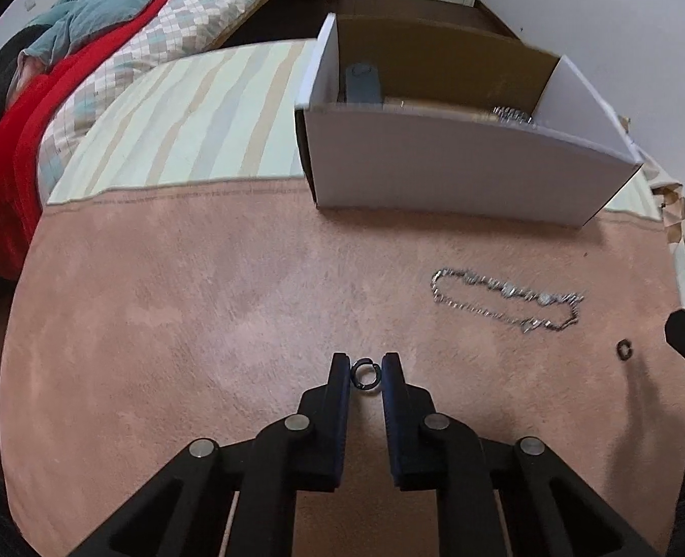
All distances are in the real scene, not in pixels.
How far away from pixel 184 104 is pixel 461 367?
0.30 meters

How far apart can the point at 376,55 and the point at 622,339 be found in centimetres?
25.7

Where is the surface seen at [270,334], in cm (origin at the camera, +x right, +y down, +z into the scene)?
(-3.5, 2.7, 14.7)

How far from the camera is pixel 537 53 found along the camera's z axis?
15.2 centimetres

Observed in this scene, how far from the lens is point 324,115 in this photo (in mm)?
112

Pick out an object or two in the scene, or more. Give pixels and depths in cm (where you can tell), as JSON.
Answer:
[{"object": "pink mat", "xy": [209, 342], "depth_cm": 14.6}, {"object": "silver chain bracelet", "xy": [509, 299]}, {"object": "small dark ring", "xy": [364, 376]}, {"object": "striped cushion", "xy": [184, 124], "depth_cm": 21.6}, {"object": "open white cardboard box", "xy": [463, 175], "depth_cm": 13.9}]

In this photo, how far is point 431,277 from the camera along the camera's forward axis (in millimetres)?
156

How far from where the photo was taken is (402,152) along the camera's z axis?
12.9cm

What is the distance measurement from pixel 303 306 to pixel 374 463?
8.2cm

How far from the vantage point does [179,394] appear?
13.5 cm

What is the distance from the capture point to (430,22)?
0.503ft

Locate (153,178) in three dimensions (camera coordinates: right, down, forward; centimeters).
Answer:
(-14.2, -7.4, 19.3)

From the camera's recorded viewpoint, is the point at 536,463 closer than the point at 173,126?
Yes

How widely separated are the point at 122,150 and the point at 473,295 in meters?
0.30

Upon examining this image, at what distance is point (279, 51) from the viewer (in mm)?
259

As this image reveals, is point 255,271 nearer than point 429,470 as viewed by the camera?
No

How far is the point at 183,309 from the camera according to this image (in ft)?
0.50

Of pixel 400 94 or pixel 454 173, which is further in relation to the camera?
pixel 400 94
